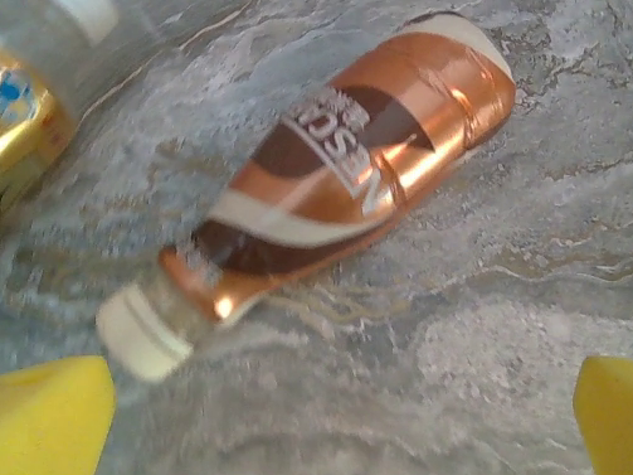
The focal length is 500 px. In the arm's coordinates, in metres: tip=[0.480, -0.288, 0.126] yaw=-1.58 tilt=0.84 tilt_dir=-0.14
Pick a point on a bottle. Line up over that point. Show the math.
Bottle: pixel (373, 139)
Spot straight below the gripper: (304, 393)
Gap right in the image ≈ 0.016 m
Gap up in the image ≈ 0.076 m
Image right, in the arm's axes = (cos(yaw), sin(yaw)) = (cos(-1.58), sin(-1.58)) = (-0.009, -1.000)
Image up, in the arm's axes = (-sin(yaw), cos(yaw)) = (1.000, -0.009)
Move = gap right × image right + gap up × image up = 0.016 × (-0.009, -1.000) + 0.076 × (1.000, -0.009) = (0.076, -0.017) m
New position = tip + move = (0.480, -0.288) + (0.076, -0.017) = (0.556, -0.305) m
Distance to move = √(0.076² + (-0.017)²) = 0.078 m
Lined up before moving (within 0.02 m)? 0.078 ≥ 0.02, so no
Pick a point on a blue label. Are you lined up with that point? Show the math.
Blue label: pixel (4, 88)
Spot straight below the gripper: (304, 393)
Gap right in the image ≈ -0.098 m
Gap up in the image ≈ 0.085 m
Image right, in the arm's axes = (cos(yaw), sin(yaw)) = (cos(-1.58), sin(-1.58)) = (-0.009, -1.000)
Image up, in the arm's axes = (-sin(yaw), cos(yaw)) = (1.000, -0.009)
Move = gap right × image right + gap up × image up = -0.098 × (-0.009, -1.000) + 0.085 × (1.000, -0.009) = (0.086, 0.097) m
New position = tip + move = (0.480, -0.288) + (0.086, 0.097) = (0.566, -0.191) m
Distance to move = √(0.086² + 0.097²) = 0.130 m
Lined up (within 0.02 m)? 0.130 ≥ 0.02, so no
